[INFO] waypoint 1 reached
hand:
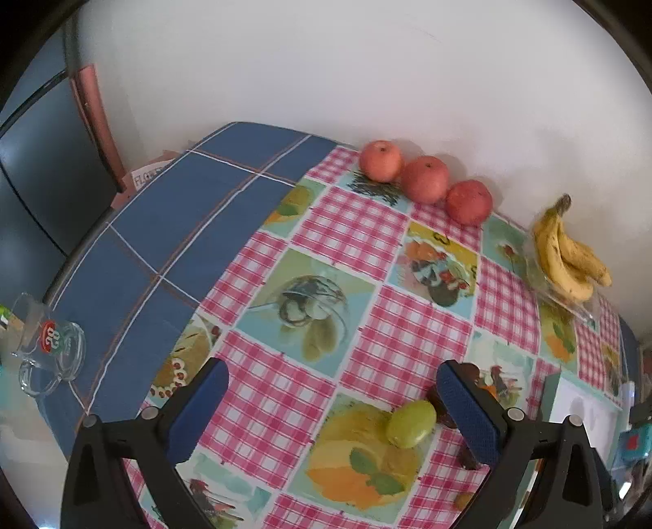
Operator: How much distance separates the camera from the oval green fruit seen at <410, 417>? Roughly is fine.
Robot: Close to 0.19 m.
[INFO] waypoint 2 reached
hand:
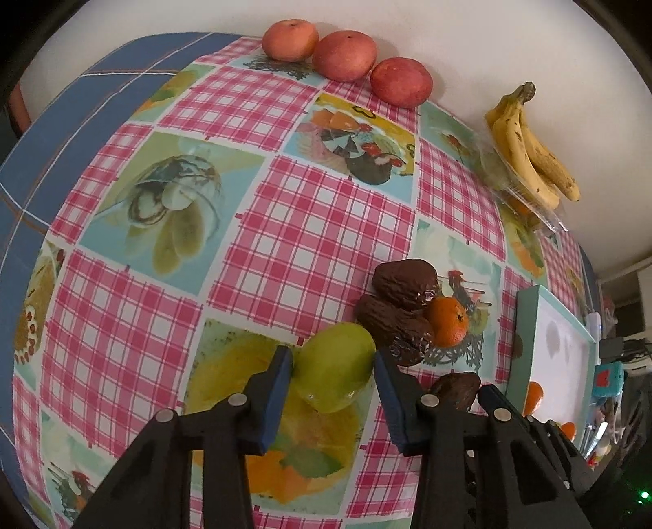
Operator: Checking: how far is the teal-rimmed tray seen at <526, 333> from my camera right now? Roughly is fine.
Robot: Its depth is about 0.19 m.
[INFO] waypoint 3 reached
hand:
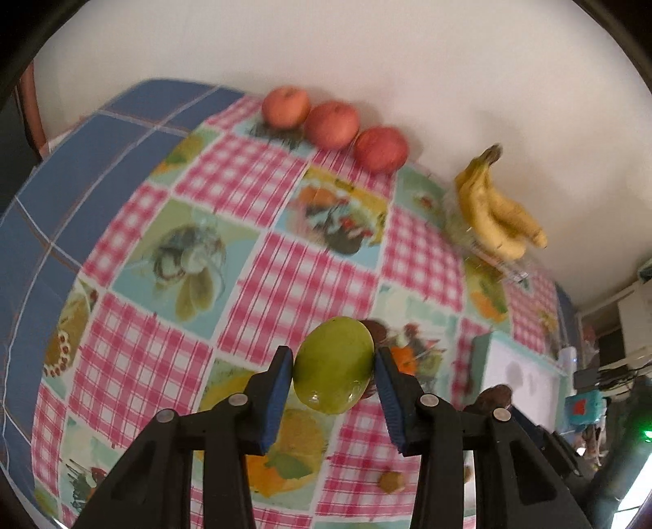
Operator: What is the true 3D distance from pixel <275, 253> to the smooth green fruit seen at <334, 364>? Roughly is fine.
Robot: Around 0.16 m, point to point.
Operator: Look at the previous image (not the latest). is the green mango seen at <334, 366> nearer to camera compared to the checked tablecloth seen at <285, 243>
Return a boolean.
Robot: True
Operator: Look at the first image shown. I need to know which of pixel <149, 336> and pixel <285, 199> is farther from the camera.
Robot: That would be pixel <285, 199>.
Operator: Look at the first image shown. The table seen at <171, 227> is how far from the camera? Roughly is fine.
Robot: It's roughly 0.30 m from the lens.
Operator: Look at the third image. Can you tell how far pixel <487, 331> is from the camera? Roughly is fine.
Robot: I'd say 0.29 m.
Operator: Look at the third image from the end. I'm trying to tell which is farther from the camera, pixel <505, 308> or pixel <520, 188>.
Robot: Pixel <520, 188> is further away.
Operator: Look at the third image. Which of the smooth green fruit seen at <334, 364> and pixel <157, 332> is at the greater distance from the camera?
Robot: Pixel <157, 332> is further.
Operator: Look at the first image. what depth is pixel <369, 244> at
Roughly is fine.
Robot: About 0.30 m.
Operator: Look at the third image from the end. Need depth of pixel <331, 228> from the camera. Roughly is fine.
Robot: That's 0.31 m.
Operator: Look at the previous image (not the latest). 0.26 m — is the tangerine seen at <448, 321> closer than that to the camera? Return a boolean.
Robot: True
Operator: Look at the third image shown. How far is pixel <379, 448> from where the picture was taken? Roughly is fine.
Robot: 0.20 m.
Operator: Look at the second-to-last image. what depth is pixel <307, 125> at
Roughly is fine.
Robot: I'd estimate 0.19 m.
